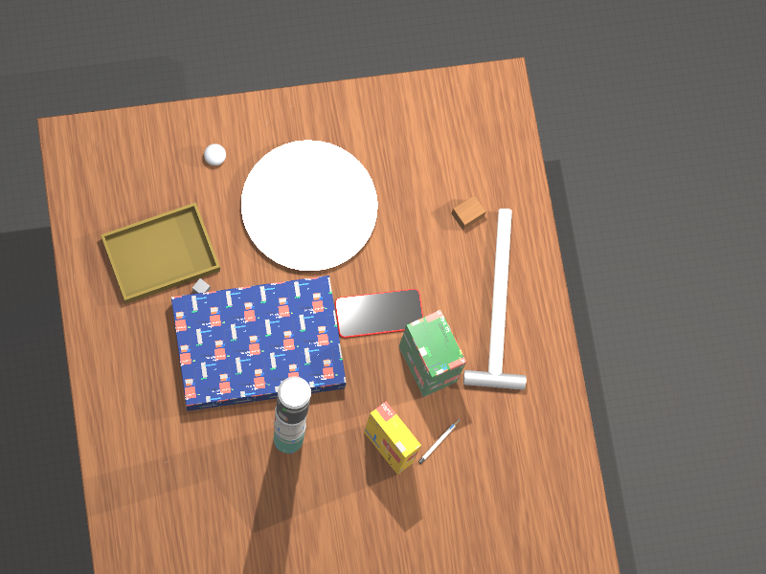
As for the spot at 581,120 and the tray at 160,253, the farther away is the spot at 581,120.
As for the spot at 47,289 and the plate at 309,205, the farther away is the spot at 47,289.
From the tray at 160,253 to the ball at 214,154 it is 0.20 metres.
The plate at 309,205 lies at a distance from the spot at 237,474 of about 0.51 metres.
The ball at 214,154 lies at roughly 3.88 metres from the camera.
